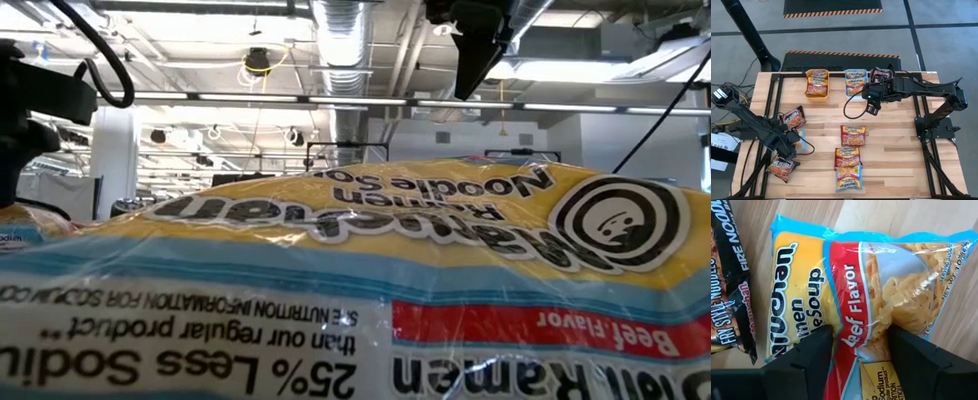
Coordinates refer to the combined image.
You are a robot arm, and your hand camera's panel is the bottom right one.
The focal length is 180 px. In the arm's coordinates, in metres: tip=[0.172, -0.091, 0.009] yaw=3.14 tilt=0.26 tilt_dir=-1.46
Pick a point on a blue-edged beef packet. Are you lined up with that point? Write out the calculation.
Blue-edged beef packet: at (868, 283)
Where the gripper would land: (858, 333)
Offset right in the image ≈ 0.004 m
Offset up in the image ≈ 0.030 m
Image right, in the arm's axes = (cos(yaw), sin(yaw)) = (cos(3.14), sin(3.14)) = (-1.000, 0.002)
Image up, in the arm's axes = (-sin(yaw), cos(yaw)) = (-0.002, -1.000)
Move = offset right · image right + offset up · image up = 0.004 · (-1.000, 0.002) + 0.030 · (-0.002, -1.000) = (-0.004, -0.030) m
New position = tip + move = (0.172, -0.091) + (-0.004, -0.030) = (0.168, -0.121) m
Length of the move = √((-0.004)² + (-0.030)²) = 0.030 m
Lined up (within 0.02 m)? 0.030 ≥ 0.02, so no
